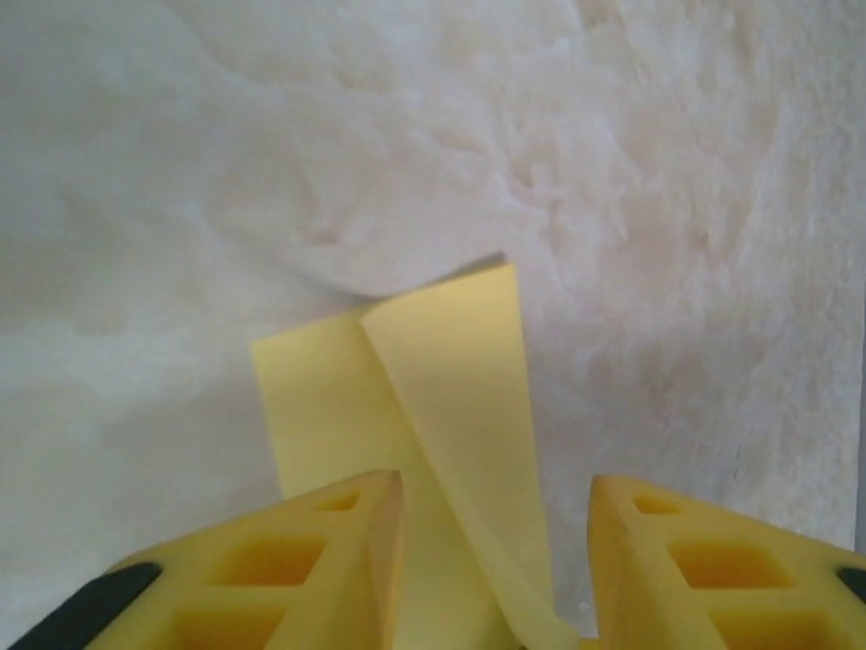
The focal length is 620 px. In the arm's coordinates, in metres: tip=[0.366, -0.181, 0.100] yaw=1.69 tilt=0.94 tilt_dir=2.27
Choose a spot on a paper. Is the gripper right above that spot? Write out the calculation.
Paper: pixel (410, 383)
Going straight down, the gripper lands at: (231, 417)
Offset right in the picture ~ 0.056 m
Offset up in the picture ~ 0.001 m
Picture right, in the arm's axes = (cos(yaw), sin(yaw)) = (cos(1.69), sin(1.69)) = (-0.119, 0.993)
Picture up, in the arm's axes = (-sin(yaw), cos(yaw)) = (-0.993, -0.119)
Move = offset right * picture right + offset up * picture up = 0.056 * (-0.119, 0.993) + 0.001 * (-0.993, -0.119) = (-0.008, 0.055) m
Target = tip + move = (0.366, -0.181) + (-0.008, 0.055) = (0.358, -0.126) m
Length of the move = sqrt((-0.008)**2 + 0.055**2) = 0.056 m
Lined up (within 0.02 m)? 0.056 >= 0.02, so no
